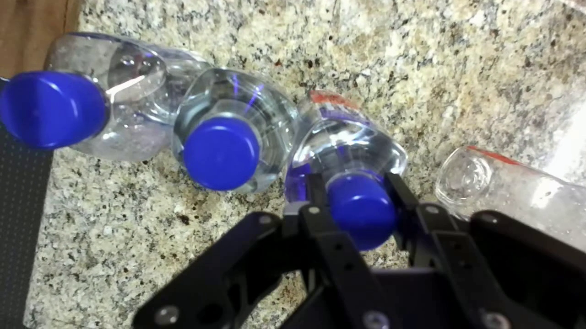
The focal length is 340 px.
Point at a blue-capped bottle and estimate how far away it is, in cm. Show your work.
Location: (350, 141)
Opposite edges: (288, 157), (382, 181)
Span in pixels = √((382 − 288)² + (181 − 157)²) = 97 px
Actual span ≈ 5.3 cm
Distance from the camera = focal length × actual span / span in pixels = 340 × 5.3 / 97 = 18.6 cm
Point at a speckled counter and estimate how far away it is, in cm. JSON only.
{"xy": [132, 237], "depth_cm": 33.6}
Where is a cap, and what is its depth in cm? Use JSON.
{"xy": [361, 212], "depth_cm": 14.0}
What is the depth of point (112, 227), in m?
0.332
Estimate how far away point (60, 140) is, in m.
0.128
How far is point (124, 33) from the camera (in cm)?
28.4
